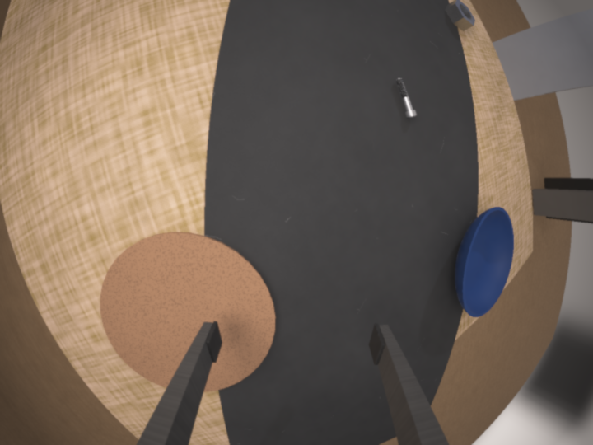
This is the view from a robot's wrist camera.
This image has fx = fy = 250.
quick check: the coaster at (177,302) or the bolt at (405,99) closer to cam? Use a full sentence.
Between the bolt at (405,99) and the coaster at (177,302), the nearer to the camera turns out to be the coaster.
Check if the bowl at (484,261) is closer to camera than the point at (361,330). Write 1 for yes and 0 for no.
0
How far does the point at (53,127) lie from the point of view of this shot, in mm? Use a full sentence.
In this image, the depth of the point at (53,127) is roughly 87 millimeters.
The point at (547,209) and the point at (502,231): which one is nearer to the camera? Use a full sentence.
When the point at (547,209) and the point at (502,231) are compared by distance to the camera, the closer is the point at (502,231).
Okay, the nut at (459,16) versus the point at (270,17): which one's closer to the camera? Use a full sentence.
From the camera's viewpoint, the closer of the nut at (459,16) and the point at (270,17) is the point at (270,17).
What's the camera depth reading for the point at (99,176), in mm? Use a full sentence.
The range from the camera to the point at (99,176) is 101 millimeters.
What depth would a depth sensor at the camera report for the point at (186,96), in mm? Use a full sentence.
The distance from the camera to the point at (186,96) is 112 millimeters.
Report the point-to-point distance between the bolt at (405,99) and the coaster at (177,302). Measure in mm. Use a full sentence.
The actual distance between the bolt at (405,99) and the coaster at (177,302) is close to 190 millimeters.
